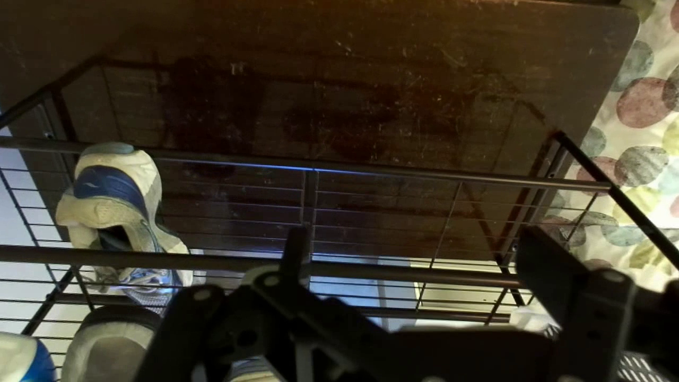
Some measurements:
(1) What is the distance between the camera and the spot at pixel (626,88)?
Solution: 103.9 cm.
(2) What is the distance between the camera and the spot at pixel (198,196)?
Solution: 70.4 cm.
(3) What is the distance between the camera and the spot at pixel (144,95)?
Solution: 58.2 cm.
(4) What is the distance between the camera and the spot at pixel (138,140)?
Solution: 63.2 cm.
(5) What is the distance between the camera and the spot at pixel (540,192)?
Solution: 69.2 cm.
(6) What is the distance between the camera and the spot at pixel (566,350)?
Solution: 7.8 cm.
